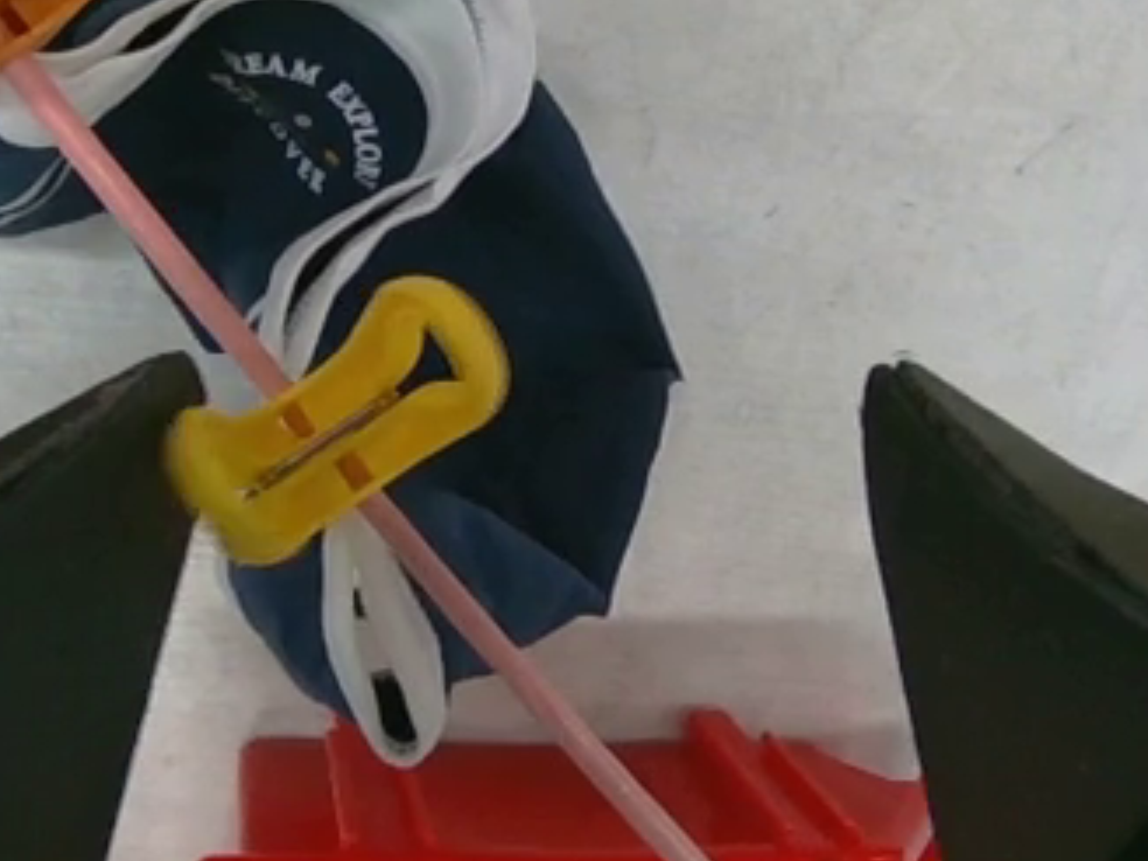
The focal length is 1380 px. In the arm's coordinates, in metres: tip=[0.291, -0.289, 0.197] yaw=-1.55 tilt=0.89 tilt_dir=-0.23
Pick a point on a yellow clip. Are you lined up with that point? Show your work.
Yellow clip: pixel (285, 467)
Spot straight below the gripper: (353, 275)
Gap right in the image ≈ -0.027 m
Gap up in the image ≈ -0.007 m
Image right, in the arm's axes = (cos(yaw), sin(yaw)) = (cos(-1.55), sin(-1.55)) = (0.021, -1.000)
Image up, in the arm's axes = (-sin(yaw), cos(yaw)) = (1.000, 0.021)
Move = gap right · image right + gap up · image up = -0.027 · (0.021, -1.000) + (-0.007) · (1.000, 0.021) = (-0.008, 0.027) m
New position = tip + move = (0.291, -0.289) + (-0.008, 0.027) = (0.283, -0.262) m
Length of the move = √((-0.008)² + 0.027²) = 0.028 m
Lined up (within 0.02 m)? 0.028 ≥ 0.02, so no
